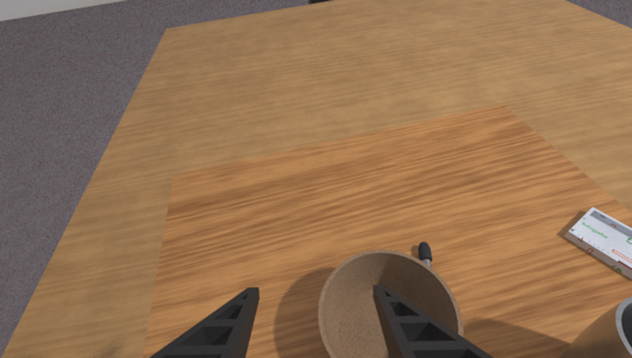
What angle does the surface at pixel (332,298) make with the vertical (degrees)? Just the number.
8
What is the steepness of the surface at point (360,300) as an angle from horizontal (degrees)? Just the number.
0
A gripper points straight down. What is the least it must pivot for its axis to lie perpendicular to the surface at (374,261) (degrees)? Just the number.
87
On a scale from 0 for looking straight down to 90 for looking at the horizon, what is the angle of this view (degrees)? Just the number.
43
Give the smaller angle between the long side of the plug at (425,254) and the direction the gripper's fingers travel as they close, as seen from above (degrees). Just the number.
83
